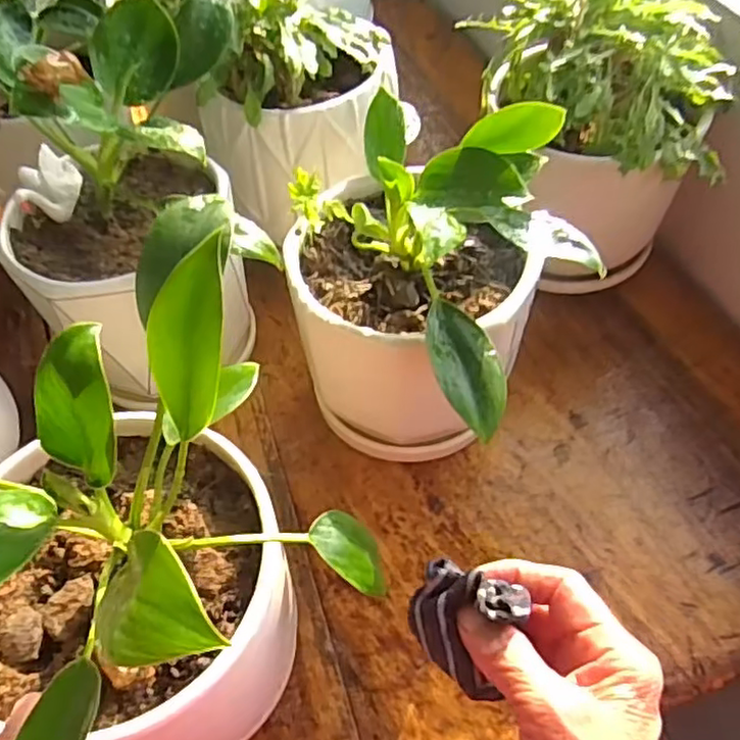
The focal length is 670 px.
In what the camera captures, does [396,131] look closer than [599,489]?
Yes

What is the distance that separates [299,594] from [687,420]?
0.271m

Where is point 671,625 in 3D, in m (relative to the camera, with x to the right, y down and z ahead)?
(0.160, 0.137, 0.354)

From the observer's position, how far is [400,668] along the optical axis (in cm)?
34.7

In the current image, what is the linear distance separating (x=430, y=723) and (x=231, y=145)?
37.8 centimetres

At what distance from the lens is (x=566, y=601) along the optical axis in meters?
0.268

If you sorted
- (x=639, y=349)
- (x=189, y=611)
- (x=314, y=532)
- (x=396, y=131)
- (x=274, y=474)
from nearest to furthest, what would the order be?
(x=189, y=611) < (x=314, y=532) < (x=396, y=131) < (x=274, y=474) < (x=639, y=349)

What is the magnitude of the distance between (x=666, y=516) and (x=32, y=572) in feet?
1.118

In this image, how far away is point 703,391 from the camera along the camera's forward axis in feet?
1.485

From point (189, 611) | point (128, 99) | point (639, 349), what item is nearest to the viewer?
point (189, 611)

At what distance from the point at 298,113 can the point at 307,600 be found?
30.0 centimetres

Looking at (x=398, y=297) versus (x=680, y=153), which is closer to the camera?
(x=398, y=297)

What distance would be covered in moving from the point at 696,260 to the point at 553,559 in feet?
0.839

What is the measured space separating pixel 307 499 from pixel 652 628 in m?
0.207

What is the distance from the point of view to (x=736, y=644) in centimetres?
34.8

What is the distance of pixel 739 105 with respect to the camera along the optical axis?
435 mm

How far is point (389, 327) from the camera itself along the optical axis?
35.3 centimetres

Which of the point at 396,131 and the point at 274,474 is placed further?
the point at 274,474

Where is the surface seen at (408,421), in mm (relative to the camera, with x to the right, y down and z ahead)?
(23, 31, 400)

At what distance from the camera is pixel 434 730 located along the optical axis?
32.7cm

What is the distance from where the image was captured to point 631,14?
397 millimetres

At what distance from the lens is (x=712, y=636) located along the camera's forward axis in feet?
1.149

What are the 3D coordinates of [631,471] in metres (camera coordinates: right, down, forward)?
(0.161, 0.063, 0.416)
